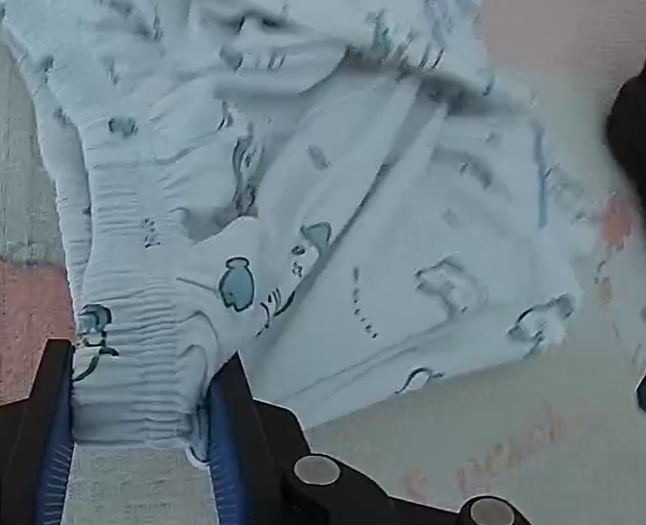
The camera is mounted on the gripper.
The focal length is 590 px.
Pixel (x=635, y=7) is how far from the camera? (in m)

0.550 m.

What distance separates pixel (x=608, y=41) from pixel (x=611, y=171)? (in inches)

6.6 in.

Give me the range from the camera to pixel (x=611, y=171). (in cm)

46.5 cm.

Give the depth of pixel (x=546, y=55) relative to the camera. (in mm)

477 mm.

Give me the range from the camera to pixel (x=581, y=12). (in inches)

20.7 in.

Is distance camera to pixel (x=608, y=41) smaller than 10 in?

No.

